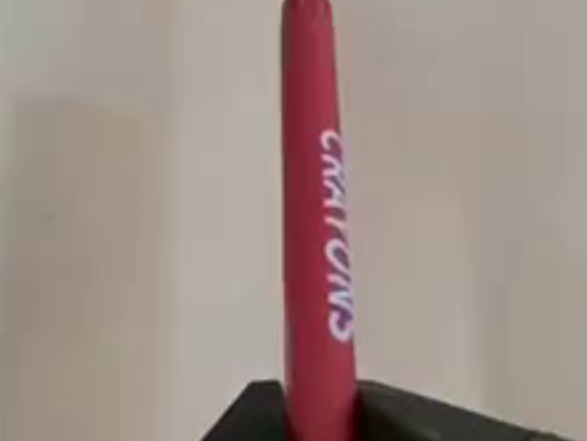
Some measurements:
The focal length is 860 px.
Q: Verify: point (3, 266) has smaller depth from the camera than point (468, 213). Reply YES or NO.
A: YES
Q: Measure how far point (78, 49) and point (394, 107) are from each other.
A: 10.2 cm
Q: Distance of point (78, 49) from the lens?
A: 26.3 cm
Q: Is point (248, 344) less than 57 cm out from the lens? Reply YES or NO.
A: YES
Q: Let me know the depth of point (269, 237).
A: 25.9 cm
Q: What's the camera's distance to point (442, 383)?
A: 25.8 cm
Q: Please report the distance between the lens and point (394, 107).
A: 29.1 cm
